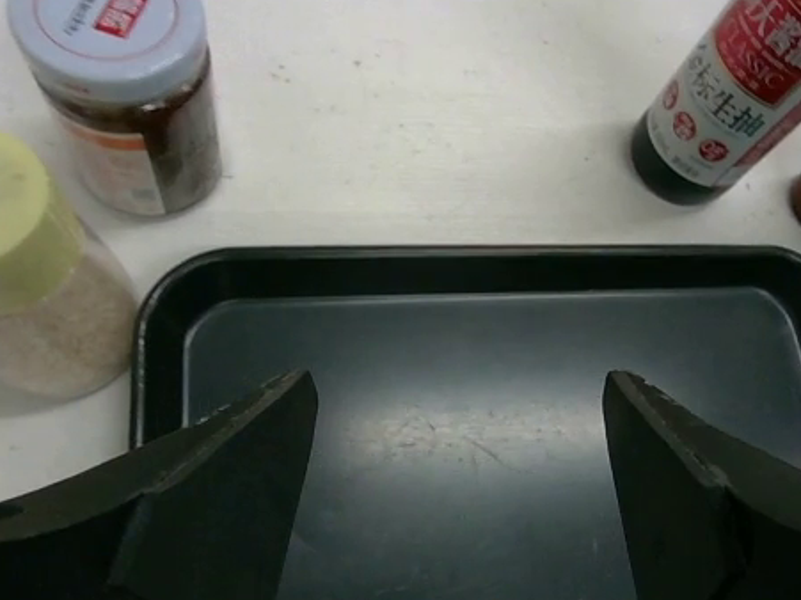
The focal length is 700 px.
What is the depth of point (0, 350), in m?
0.224
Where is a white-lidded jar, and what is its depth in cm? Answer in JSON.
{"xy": [32, 299], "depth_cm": 20.7}
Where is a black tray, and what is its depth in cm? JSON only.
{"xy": [459, 588], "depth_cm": 28.4}
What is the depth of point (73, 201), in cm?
30.3
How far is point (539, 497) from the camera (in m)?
0.308
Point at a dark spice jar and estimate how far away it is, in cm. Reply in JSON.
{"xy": [107, 16], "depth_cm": 23.2}
